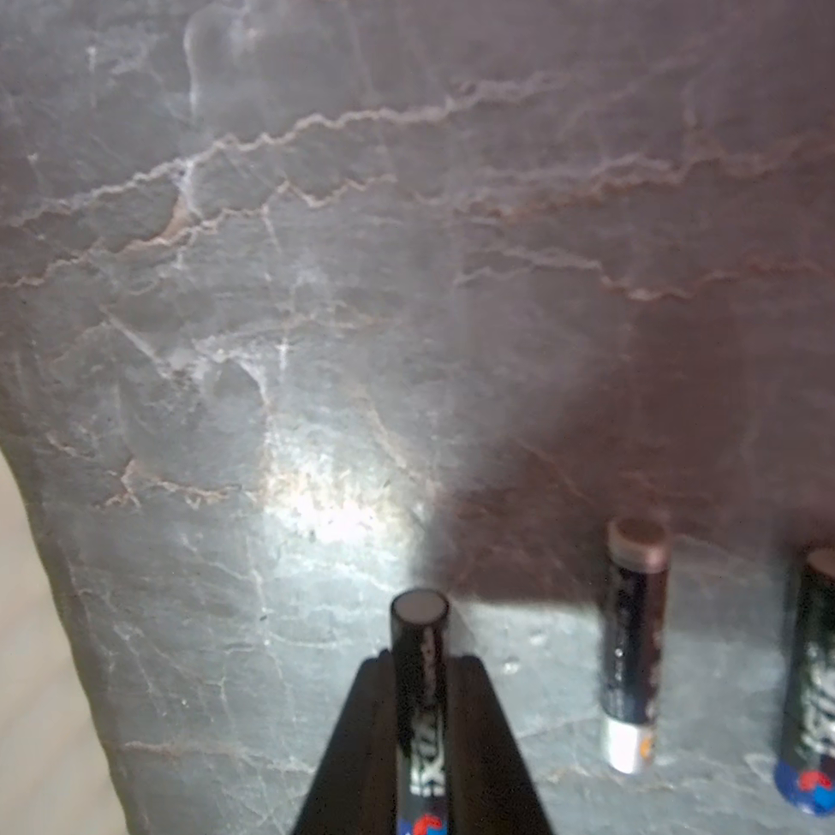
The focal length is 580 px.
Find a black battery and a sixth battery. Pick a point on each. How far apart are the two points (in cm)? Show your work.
Black battery: pixel (418, 608), depth ≈ 9.2 cm
Sixth battery: pixel (641, 540), depth ≈ 9.1 cm
Gap across the image ≈ 3.7 cm
Depth gap = 9.2 − 9.1 = 0.1 cm
Total distance = √(gap across the image² + depth gap²) = √(3.7² + 0.1²) = 3.7 cm
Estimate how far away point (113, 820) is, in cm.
13.2
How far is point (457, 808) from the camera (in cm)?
6.5
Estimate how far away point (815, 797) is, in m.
0.094
